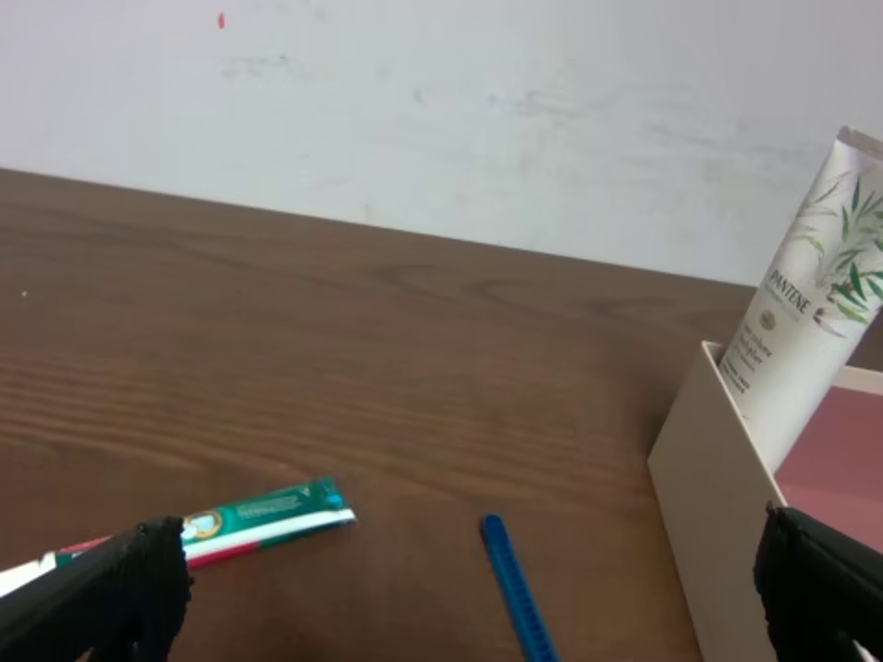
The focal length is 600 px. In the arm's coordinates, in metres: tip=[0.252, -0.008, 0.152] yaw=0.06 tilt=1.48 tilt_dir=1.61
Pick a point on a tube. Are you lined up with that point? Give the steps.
Tube: at (880, 199)
Where the gripper would land if it went straight down: below the picture
Gap right in the picture ≈ 0.162 m
Gap up in the picture ≈ 0.164 m
Picture right, in the arm's axes = (cos(yaw), sin(yaw)) = (cos(0.06), sin(0.06)) = (0.998, 0.060)
Picture up, in the arm's axes = (-sin(yaw), cos(yaw)) = (-0.060, 0.998)
Move = gap right × picture right + gap up × picture up = 0.162 × (0.998, 0.060) + 0.164 × (-0.060, 0.998) = (0.152, 0.173) m
Goal = tip + move = (0.252, -0.008) + (0.152, 0.173) = (0.404, 0.165) m
Distance to move = √(0.152² + 0.173²) = 0.230 m
Lined up (within 0.02 m)? 0.230 ≥ 0.02, so no
